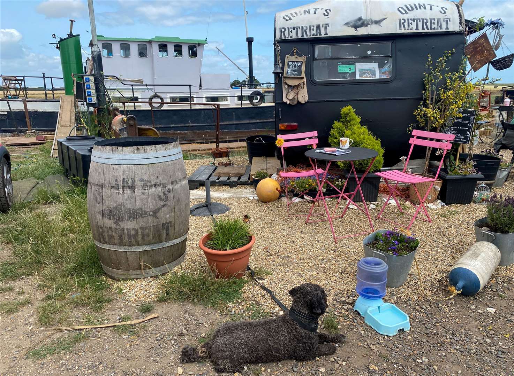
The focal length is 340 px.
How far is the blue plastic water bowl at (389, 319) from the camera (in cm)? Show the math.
Edge pixels: (364, 319), (409, 319)
Actual size: about 34.8 cm
Apparent size = 409 - 364 = 45 px
Distance = focal length * actual size / apparent size = 340 * 34.8 / 45 = 262.9 cm
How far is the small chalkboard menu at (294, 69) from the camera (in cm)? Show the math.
Edge pixels: (285, 69), (302, 69)
Actual size: about 30.1 cm
Apparent size = 302 - 285 = 17 px
Distance = focal length * actual size / apparent size = 340 * 30.1 / 17 = 602.0 cm
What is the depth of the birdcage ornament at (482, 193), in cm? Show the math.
Edge pixels: (482, 182), (482, 203)
Actual size: about 32.1 cm
Apparent size = 203 - 182 = 21 px
Distance = focal length * actual size / apparent size = 340 * 32.1 / 21 = 519.7 cm
